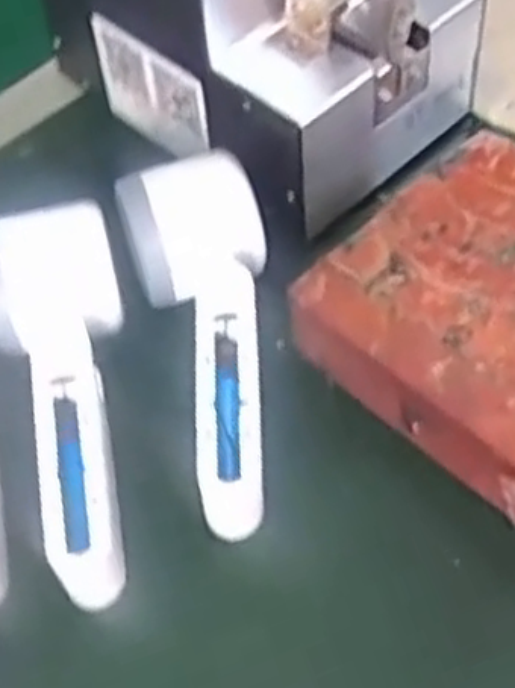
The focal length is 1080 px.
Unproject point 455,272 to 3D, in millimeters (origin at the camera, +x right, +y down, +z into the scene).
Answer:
(79, -29, 432)

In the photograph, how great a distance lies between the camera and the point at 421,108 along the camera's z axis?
0.497 metres

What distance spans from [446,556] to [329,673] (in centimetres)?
6.2

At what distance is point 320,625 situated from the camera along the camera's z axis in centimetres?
41.1

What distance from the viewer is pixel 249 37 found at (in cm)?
45.6

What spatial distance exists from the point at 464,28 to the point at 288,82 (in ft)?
0.302

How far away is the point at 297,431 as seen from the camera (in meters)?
0.452

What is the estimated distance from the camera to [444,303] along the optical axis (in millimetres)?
423

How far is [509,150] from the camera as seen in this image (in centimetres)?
47.2

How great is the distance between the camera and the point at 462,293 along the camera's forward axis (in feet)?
1.397

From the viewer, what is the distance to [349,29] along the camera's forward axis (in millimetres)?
450

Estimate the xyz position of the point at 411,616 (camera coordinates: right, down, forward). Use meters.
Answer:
(0.057, 0.101, 0.409)

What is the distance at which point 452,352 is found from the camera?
40.8 cm

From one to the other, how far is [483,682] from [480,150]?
0.219m

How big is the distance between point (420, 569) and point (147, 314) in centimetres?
15.2

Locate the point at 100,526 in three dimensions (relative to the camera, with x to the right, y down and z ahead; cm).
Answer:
(-5.5, 6.3, 38.3)

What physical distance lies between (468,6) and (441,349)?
16.7 centimetres

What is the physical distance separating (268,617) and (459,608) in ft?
0.233
